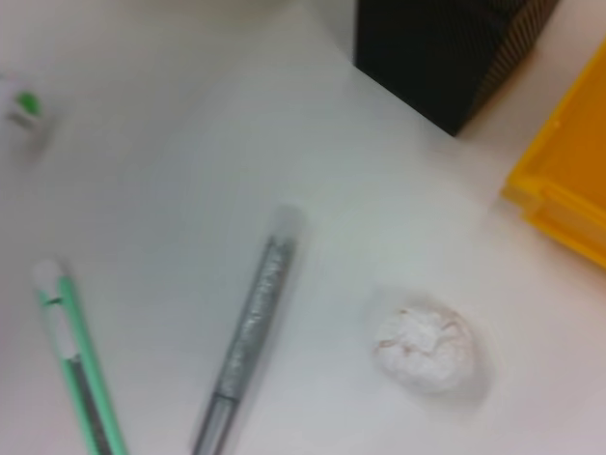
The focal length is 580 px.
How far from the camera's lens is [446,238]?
0.29 metres

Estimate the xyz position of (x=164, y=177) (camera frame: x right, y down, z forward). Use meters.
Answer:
(-0.075, -0.027, 0.316)

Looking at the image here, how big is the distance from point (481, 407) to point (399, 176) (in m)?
0.12

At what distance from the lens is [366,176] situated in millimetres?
306

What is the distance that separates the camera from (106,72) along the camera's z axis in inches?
13.16

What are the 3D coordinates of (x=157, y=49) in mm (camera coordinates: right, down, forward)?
(-82, -101, 335)

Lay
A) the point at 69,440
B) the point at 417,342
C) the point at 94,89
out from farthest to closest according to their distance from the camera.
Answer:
the point at 94,89
the point at 69,440
the point at 417,342

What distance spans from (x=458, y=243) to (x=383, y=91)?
92 millimetres

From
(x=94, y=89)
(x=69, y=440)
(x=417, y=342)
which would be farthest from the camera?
(x=94, y=89)

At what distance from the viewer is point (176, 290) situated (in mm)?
300

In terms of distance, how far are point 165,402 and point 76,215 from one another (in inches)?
4.31

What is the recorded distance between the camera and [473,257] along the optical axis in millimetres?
291

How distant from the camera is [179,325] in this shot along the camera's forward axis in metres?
0.29

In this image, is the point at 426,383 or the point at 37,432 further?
the point at 37,432

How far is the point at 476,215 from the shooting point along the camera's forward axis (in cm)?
29.6

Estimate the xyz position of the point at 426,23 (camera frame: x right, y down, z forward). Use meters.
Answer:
(0.051, -0.084, 0.242)

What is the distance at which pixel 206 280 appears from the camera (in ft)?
0.98

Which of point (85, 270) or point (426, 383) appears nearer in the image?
point (426, 383)

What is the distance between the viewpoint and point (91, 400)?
11.37 inches

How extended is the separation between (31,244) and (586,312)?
282mm

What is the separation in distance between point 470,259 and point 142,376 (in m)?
0.17

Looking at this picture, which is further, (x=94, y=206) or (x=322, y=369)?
(x=94, y=206)

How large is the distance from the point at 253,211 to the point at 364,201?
0.06m
